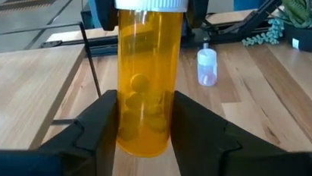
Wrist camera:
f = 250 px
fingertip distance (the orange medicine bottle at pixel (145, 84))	0.024 m
